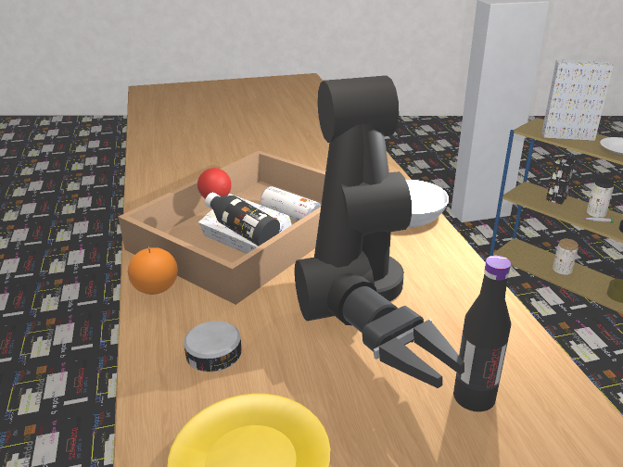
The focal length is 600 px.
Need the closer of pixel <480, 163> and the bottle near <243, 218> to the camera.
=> The bottle near <243, 218>
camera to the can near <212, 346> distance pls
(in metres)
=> About 0.90 metres
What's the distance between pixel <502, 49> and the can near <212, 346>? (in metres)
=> About 2.18 metres
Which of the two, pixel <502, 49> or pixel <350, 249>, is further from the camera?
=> Pixel <502, 49>
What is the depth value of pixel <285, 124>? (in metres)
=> About 1.79 metres
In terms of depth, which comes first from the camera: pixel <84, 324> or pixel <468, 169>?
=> Pixel <84, 324>
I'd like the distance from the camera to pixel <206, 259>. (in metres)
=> About 1.04 metres
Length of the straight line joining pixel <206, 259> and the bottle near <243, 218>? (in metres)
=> About 0.11 metres
